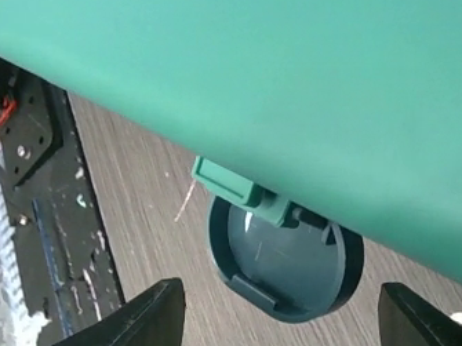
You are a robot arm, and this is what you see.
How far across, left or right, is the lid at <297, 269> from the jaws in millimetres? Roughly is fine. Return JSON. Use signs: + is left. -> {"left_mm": -5}
